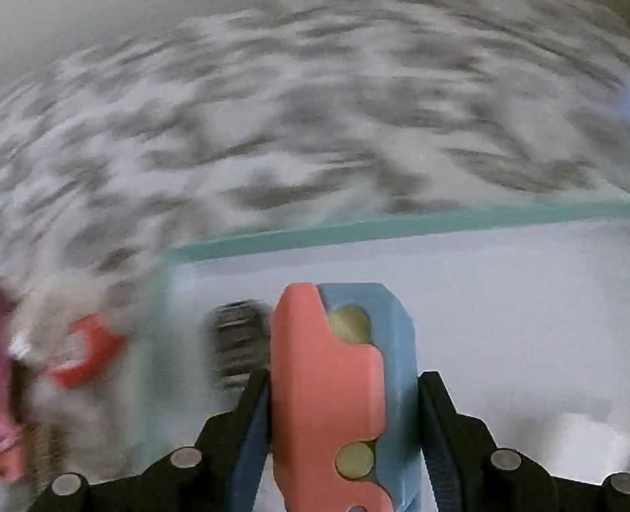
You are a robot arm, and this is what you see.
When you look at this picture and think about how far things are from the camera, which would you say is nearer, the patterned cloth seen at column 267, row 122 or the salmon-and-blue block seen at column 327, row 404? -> salmon-and-blue block
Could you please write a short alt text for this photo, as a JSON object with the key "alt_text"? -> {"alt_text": "A two-toned object held between black gripper fingers above a pale surface with a green edge"}
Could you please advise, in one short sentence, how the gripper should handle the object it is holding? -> Keep a steady, gentle grip on both sides and lower it slowly before letting go.
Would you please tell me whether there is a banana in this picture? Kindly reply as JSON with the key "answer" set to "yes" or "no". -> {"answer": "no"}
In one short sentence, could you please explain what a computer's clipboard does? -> It temporarily holds copied or cut content so that you can paste it elsewhere.
